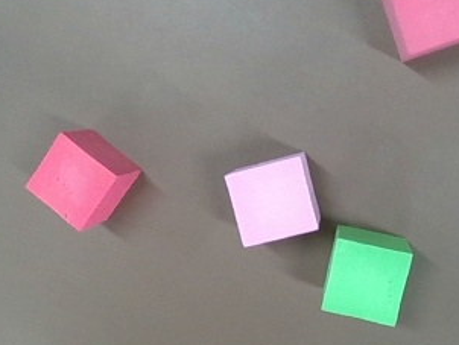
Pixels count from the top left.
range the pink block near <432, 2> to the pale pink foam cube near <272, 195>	185 millimetres
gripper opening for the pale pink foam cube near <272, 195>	65 millimetres
